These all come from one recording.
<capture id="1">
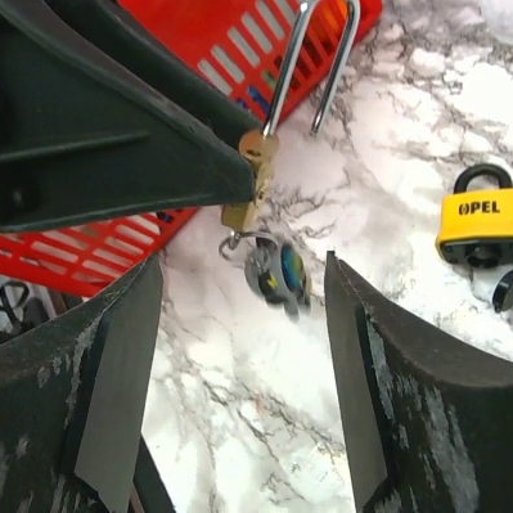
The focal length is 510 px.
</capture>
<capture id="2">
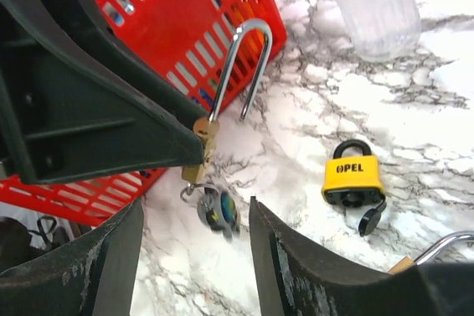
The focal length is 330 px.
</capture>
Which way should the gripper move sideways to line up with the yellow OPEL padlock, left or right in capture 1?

Right

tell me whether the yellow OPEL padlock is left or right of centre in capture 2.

Right

